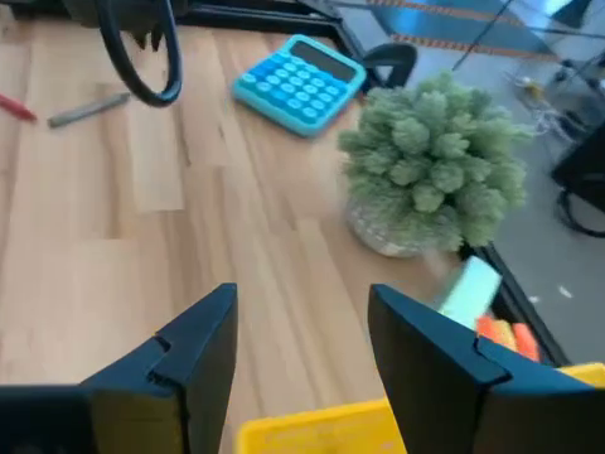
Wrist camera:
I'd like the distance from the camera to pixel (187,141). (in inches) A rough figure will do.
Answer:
It's about 16 in away.
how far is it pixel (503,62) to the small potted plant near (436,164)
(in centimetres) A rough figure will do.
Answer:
roughly 297 cm
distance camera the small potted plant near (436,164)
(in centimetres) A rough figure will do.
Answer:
30 cm.
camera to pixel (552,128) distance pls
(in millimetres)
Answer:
Somewhere near 2401 mm.
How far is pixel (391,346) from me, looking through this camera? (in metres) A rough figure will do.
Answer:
It's roughly 0.09 m from the lens.
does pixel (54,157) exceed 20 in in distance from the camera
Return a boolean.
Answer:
false
